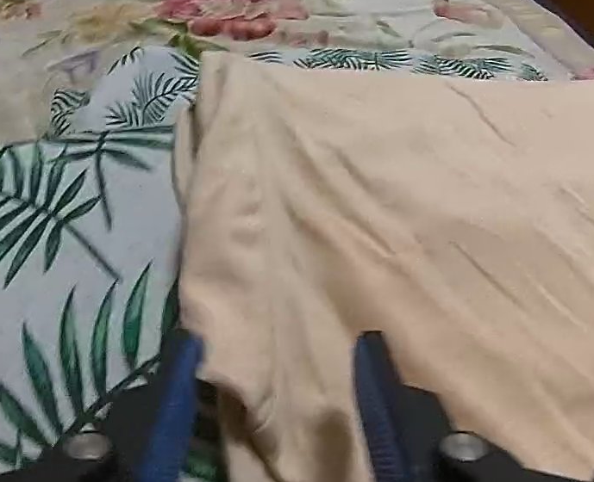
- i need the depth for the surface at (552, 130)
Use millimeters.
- 236 millimeters
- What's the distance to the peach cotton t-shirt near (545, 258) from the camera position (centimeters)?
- 18 centimeters
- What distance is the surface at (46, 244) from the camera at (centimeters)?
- 17 centimeters
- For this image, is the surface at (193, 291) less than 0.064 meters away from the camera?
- No
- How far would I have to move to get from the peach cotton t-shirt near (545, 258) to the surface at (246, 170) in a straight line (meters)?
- 0.11 meters
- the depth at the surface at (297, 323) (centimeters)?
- 15 centimeters
